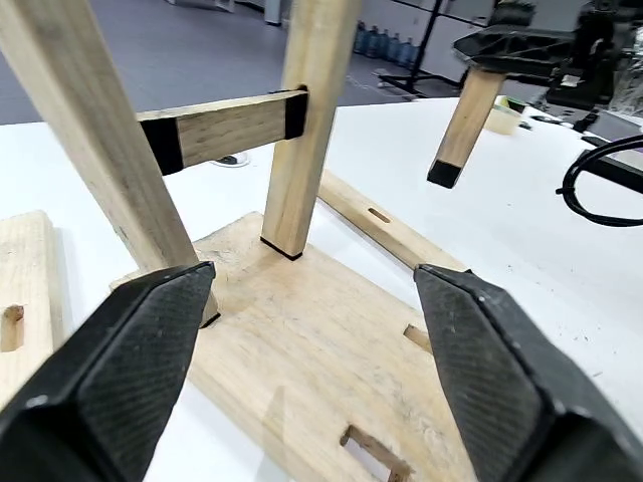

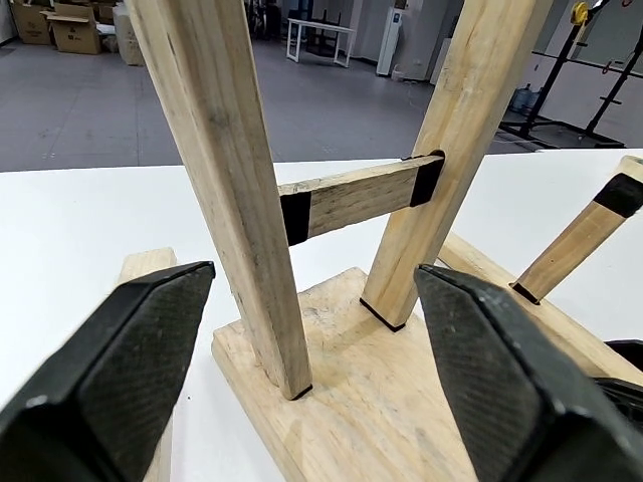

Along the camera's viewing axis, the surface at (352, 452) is 15.3 centimeters out.
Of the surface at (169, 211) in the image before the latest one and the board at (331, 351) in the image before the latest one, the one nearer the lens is the surface at (169, 211) in the image before the latest one.
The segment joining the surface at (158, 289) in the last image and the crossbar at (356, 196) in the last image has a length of 9.2 centimeters.
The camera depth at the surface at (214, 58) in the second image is 7.3 centimeters.
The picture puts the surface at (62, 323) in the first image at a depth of 18.9 centimeters.
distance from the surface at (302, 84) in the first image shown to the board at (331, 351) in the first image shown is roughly 16.8 centimeters
